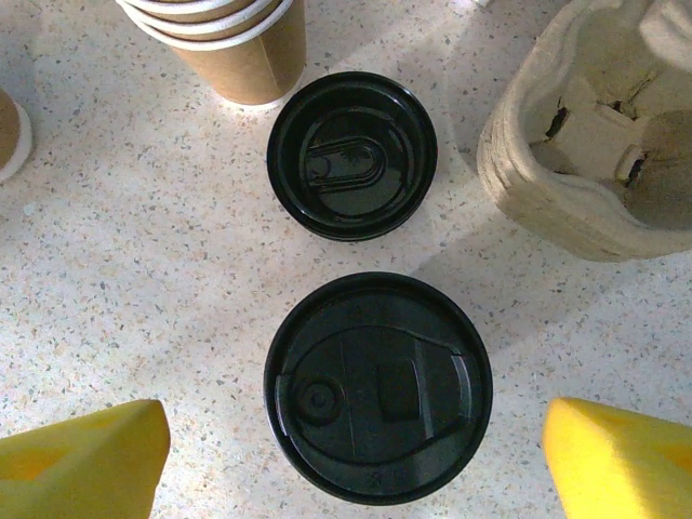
### Could you work out how far sideways the hand needs to shift to line up with the black lid at (378, 378)?
Right: 1 cm.

### How much approach distance remains between the fingertips and the black lid at (378, 378)?
[A] 17 cm
[B] 7 cm
[C] 5 cm
[D] 11 cm
[C] 5 cm

